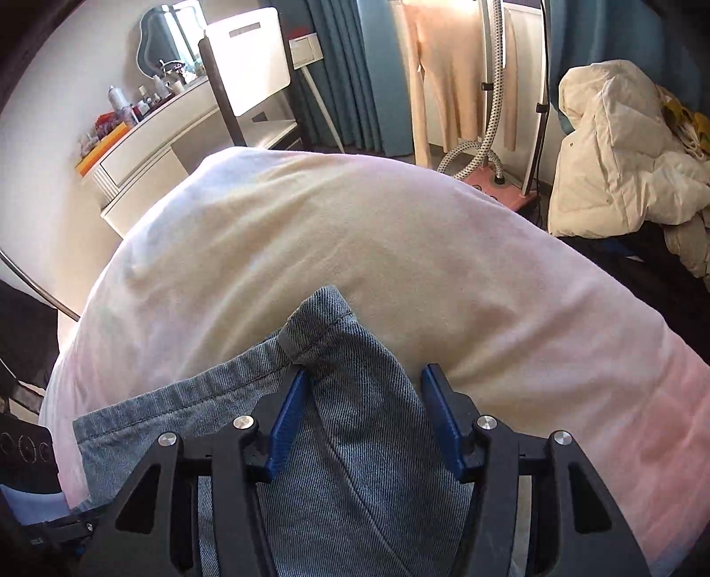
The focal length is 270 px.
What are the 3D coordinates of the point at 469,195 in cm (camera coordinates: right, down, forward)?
(6.3, -6.0, 14.1)

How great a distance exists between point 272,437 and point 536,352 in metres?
0.11

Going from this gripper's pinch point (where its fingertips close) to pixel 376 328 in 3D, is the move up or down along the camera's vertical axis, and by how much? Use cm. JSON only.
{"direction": "up", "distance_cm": 2.4}

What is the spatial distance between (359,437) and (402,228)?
0.327 ft

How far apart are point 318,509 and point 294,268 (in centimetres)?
11.4

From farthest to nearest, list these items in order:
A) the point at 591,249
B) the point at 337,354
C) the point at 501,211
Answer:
the point at 591,249, the point at 501,211, the point at 337,354

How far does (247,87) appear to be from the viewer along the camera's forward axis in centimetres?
60.4

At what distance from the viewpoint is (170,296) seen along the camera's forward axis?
0.16 metres

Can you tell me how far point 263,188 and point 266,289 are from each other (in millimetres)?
89

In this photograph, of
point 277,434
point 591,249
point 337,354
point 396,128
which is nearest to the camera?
point 277,434

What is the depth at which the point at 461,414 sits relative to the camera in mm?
79

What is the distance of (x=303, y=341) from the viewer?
111 millimetres

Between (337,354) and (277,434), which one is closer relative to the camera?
(277,434)

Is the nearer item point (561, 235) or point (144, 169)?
point (561, 235)

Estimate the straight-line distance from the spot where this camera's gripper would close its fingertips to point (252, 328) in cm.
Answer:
6.0

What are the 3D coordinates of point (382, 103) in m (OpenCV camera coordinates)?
(0.097, -0.890, 1.008)

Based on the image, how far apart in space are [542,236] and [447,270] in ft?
0.22

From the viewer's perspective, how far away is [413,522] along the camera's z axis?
0.08m

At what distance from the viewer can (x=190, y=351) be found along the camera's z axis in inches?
5.50

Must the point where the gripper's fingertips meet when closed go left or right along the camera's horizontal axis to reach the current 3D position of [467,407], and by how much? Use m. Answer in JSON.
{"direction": "right", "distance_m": 0.035}

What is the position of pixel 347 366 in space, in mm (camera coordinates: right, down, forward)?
(-6, 27, 106)

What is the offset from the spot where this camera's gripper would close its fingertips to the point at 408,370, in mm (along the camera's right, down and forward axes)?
(18, -6, -20)

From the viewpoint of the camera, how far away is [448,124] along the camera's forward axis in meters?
0.73

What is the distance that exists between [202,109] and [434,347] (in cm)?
108.7

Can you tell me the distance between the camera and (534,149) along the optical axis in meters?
0.60

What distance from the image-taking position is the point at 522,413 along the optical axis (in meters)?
0.10

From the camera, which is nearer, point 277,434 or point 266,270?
point 277,434
